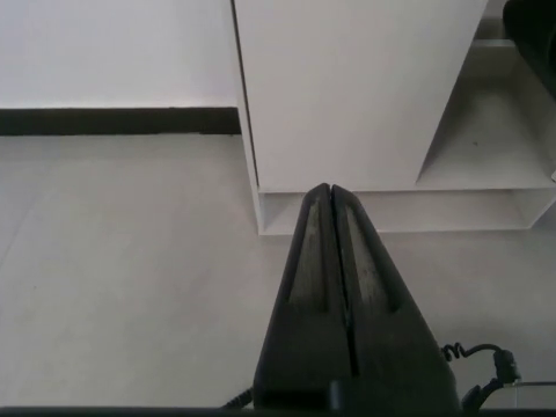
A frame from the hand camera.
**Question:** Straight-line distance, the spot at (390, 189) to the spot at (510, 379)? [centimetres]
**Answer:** Roughly 27.0 centimetres.

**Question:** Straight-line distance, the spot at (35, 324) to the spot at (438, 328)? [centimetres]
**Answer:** Roughly 51.2 centimetres.

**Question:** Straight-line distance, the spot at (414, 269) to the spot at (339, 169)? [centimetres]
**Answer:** Roughly 20.1 centimetres.

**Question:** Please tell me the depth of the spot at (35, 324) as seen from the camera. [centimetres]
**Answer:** Roughly 48.4 centimetres.

